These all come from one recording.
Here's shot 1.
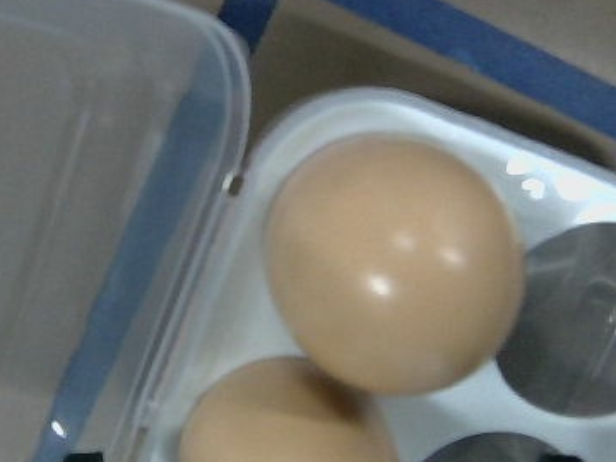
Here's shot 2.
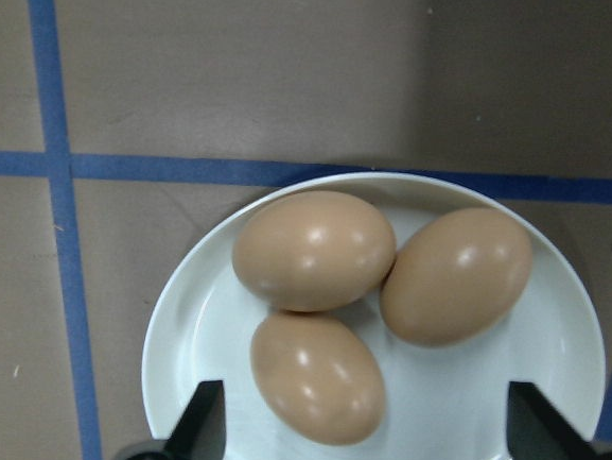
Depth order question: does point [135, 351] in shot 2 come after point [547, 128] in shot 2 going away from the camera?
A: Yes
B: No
A
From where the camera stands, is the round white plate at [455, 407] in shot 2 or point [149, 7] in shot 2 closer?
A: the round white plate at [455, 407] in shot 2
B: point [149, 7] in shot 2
B
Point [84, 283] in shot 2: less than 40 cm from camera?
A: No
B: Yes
B
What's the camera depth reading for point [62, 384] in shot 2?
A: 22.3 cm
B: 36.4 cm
A
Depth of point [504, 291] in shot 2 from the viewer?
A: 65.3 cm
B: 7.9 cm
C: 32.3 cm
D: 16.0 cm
D
